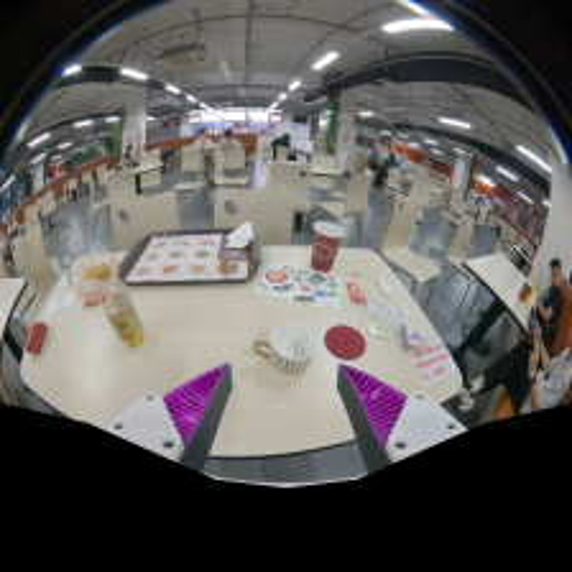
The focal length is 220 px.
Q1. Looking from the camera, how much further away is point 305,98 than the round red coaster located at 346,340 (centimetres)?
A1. 507.1

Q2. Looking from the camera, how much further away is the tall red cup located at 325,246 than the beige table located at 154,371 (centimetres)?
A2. 24.8

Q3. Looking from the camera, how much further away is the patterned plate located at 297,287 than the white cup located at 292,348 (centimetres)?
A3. 15.9

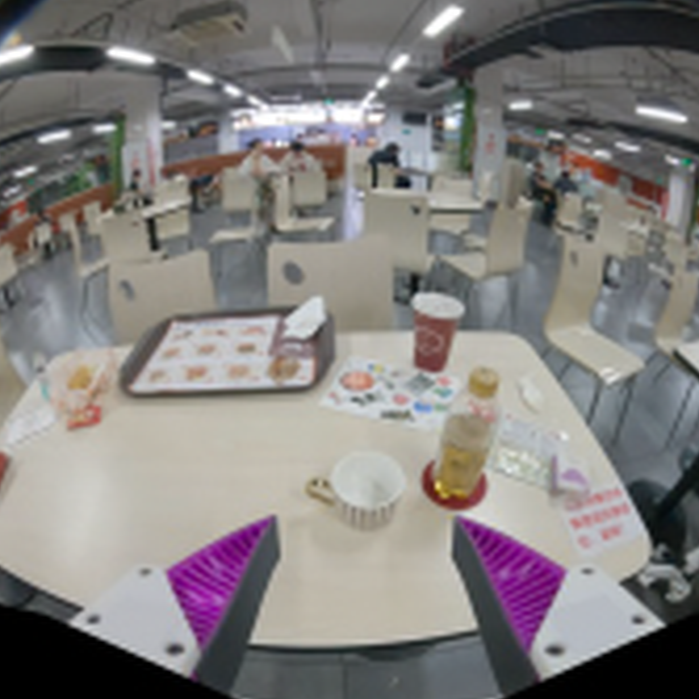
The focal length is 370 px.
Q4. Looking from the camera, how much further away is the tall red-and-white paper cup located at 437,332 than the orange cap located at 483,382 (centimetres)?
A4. 26.7

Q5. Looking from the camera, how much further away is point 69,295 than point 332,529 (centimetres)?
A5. 289.1

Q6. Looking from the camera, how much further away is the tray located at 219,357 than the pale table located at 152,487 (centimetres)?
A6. 26.0

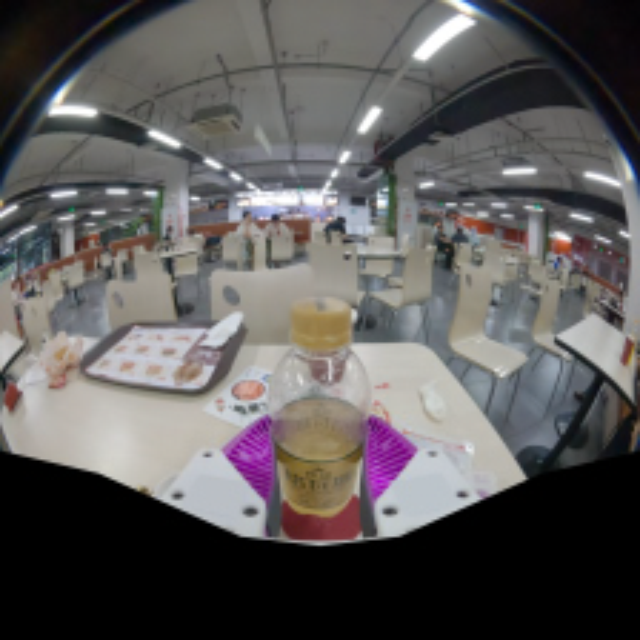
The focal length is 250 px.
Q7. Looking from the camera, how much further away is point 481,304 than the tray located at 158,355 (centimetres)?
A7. 75.0

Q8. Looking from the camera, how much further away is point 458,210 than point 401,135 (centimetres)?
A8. 290.8

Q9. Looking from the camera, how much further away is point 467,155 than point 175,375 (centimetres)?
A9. 384.9

